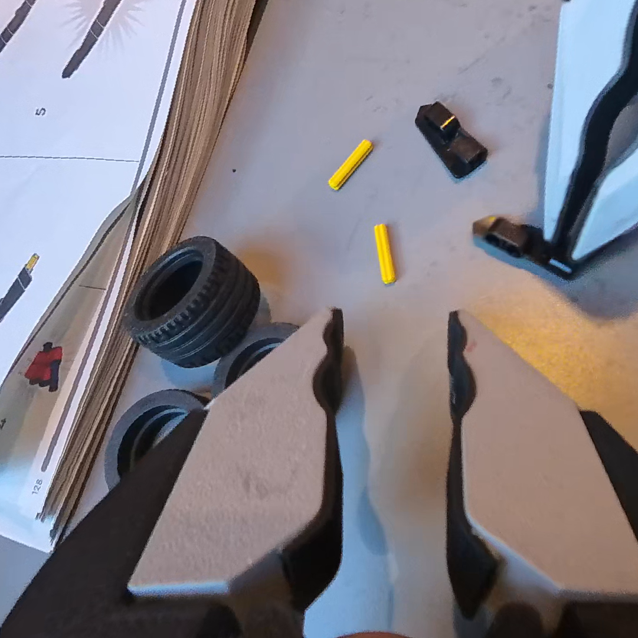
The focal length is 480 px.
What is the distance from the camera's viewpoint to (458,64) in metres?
0.198

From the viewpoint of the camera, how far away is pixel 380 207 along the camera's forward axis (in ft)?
0.613

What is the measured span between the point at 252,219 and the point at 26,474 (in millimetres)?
124

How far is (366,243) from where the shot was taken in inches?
7.23

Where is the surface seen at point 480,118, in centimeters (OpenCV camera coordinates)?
(6.5, -7.8, 18.5)

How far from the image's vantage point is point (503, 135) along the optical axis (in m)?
0.178

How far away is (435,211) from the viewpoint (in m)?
0.177

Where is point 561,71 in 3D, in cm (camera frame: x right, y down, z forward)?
(6.9, -7.0, 13.0)

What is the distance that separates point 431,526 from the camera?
0.138 metres

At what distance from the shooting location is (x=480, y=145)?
0.566ft

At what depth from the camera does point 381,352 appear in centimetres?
16.5

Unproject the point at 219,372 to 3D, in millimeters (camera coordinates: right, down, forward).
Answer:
(-32, 19, 170)

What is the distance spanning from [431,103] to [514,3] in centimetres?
5.7

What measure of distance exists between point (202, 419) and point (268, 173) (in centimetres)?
14.3

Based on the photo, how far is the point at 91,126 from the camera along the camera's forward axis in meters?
0.221
